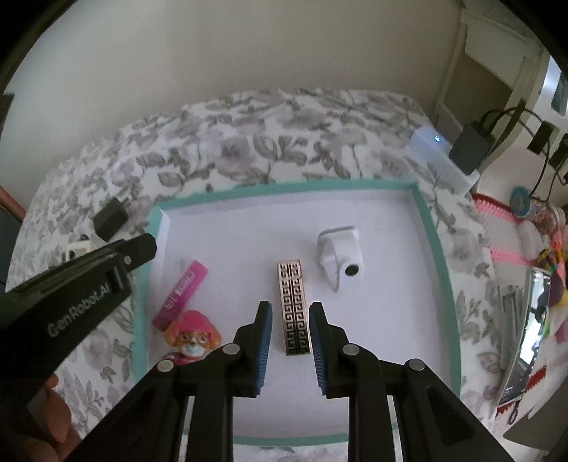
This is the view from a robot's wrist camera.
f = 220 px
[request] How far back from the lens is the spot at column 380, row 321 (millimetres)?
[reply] 176
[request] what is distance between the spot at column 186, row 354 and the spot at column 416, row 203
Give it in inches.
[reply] 10.4
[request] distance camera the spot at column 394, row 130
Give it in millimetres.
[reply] 278
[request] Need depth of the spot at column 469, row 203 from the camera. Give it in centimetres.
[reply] 22.2
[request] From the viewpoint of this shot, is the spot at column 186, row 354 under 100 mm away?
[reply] No.
